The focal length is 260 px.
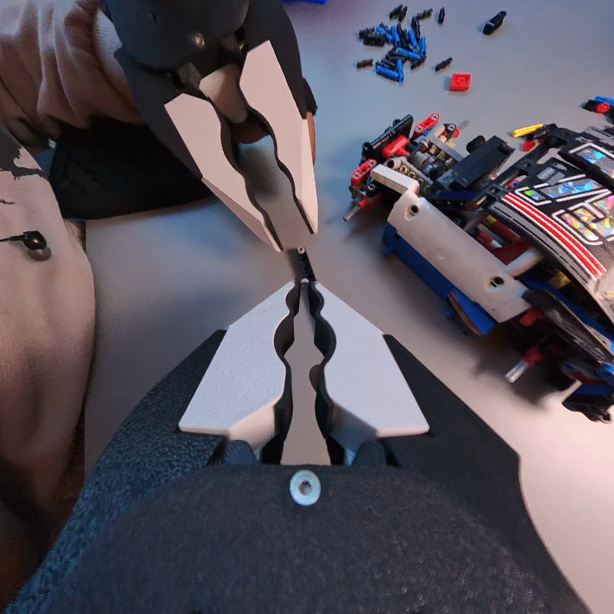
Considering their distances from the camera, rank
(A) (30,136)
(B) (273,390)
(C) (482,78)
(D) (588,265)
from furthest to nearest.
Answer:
(A) (30,136), (C) (482,78), (D) (588,265), (B) (273,390)

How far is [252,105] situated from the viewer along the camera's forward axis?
14.6 cm

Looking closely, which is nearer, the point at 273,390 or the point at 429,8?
the point at 273,390

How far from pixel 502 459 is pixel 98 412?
0.247m

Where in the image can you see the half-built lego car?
(482, 239)

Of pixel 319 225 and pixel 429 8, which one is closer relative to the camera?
pixel 319 225

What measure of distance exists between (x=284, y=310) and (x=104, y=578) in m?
0.082

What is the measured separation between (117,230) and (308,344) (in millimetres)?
211

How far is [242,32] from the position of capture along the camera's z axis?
0.457 ft

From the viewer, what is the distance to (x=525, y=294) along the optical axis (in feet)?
0.435

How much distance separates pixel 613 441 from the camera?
0.507ft

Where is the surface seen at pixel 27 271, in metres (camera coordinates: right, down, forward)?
(-0.195, -0.025, 0.180)

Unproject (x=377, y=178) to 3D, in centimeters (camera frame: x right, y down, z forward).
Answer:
(5.1, -9.3, 18.7)

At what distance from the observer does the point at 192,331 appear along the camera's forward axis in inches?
8.06

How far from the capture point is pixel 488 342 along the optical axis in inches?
7.01

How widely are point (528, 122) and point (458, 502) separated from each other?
0.310 m

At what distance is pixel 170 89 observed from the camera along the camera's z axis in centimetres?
14.3

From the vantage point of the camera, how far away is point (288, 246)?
217 mm
